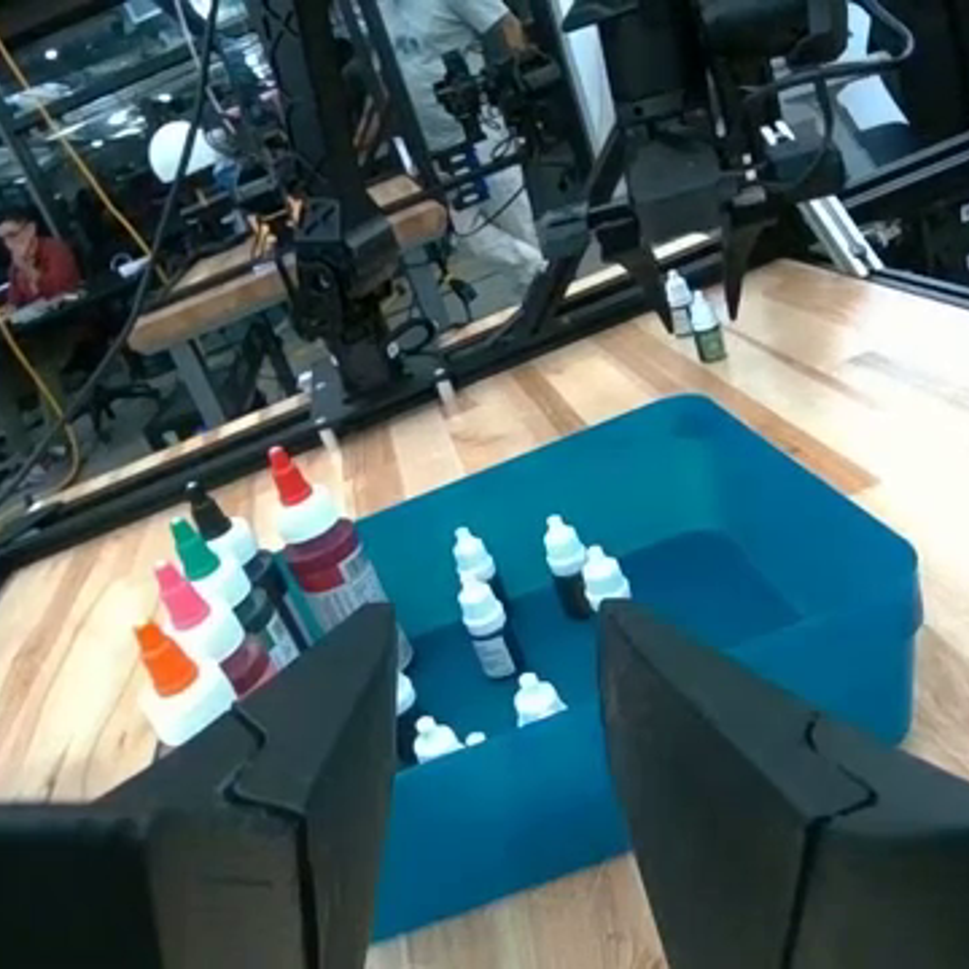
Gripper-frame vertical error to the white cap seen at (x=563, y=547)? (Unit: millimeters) 102 mm down
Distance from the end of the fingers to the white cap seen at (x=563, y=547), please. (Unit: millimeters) approx. 289 mm
